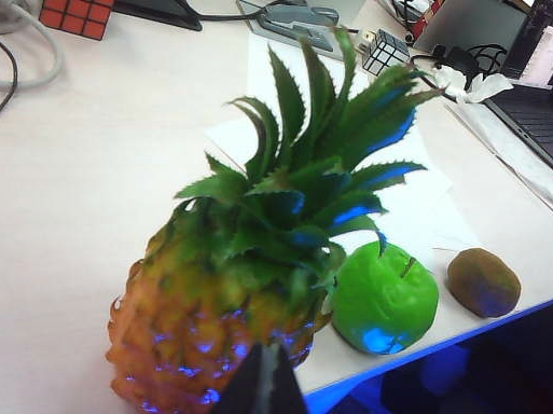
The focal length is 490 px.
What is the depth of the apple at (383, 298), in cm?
36.3
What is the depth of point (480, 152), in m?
0.818
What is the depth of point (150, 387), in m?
0.230
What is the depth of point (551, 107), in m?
1.234
